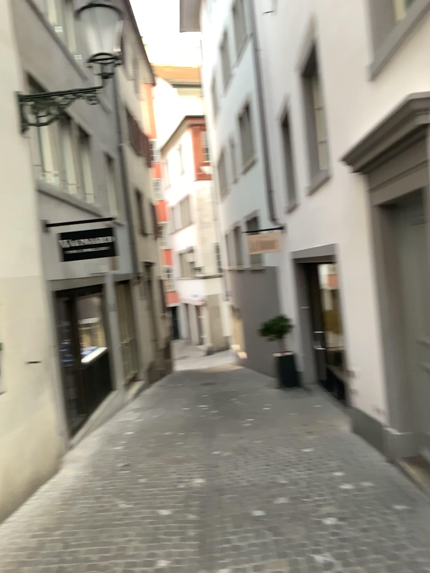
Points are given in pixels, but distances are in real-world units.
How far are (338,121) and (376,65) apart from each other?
99 cm

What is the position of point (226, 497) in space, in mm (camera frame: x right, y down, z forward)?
(88, 1803, 4078)

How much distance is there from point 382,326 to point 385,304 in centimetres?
21

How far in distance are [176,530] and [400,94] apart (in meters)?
3.52

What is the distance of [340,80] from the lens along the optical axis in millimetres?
4617

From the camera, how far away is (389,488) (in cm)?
389

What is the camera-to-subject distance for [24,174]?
4.87 meters

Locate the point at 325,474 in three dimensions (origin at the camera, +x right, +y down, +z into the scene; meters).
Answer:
(0.98, 1.71, 4.33)

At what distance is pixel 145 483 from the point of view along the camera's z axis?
4531 millimetres

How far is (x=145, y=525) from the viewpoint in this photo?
3648mm

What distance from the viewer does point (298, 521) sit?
3.48 m

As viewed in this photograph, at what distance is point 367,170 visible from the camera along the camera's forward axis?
14.2 feet

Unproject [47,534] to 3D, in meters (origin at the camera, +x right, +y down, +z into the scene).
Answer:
(-1.26, 1.87, 3.59)

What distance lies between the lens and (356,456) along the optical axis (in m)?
4.73

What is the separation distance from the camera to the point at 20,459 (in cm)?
424
